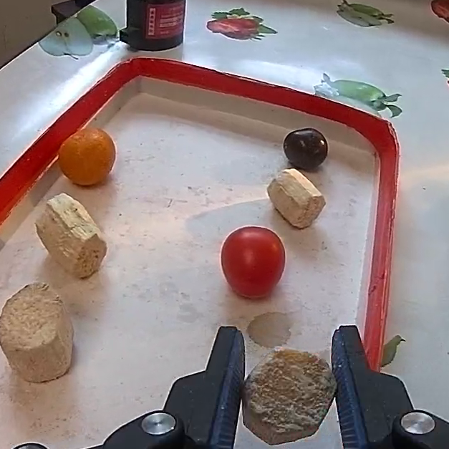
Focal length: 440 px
Operator: If the red tomato at (250, 251) and the red label at (166, 16) exchange spots in this image, where does the red tomato at (250, 251) sit relative to the red label at (166, 16), right or left?
Robot: left
Operator: If they were exactly equal in size, which would fill more of the frame: the red label at (166, 16) or the hexagonal cork chunk at (290, 390)?
Robot: the hexagonal cork chunk
Operator: Tap the hexagonal cork chunk at (290, 390) on its left side, camera view. Does the hexagonal cork chunk at (290, 390) end up closer or farther, relative to the orange at (87, 155)?
Robot: farther
Operator: Camera's view: is leftward or rightward the way to push the red label at (166, 16) so it ends up touching the hexagonal cork chunk at (290, 390)?
Robot: rightward
Operator: In normalised coordinates running from -1 at the right edge to +1 at the left edge, is the orange at (87, 155)'s horizontal coordinate positive or negative?
Robot: positive
Operator: Suppose a leash fixed at the camera lets a toy go as far as the hexagonal cork chunk at (290, 390) at most. Could the toy get to the red label at (166, 16)?
Robot: no
